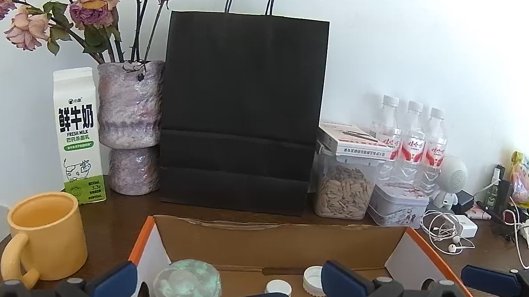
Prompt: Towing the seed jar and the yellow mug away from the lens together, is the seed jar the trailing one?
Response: no

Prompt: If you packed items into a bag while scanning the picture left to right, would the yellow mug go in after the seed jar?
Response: no

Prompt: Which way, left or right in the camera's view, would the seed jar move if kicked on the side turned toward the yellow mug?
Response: right

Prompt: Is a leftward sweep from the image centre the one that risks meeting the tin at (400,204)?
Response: no

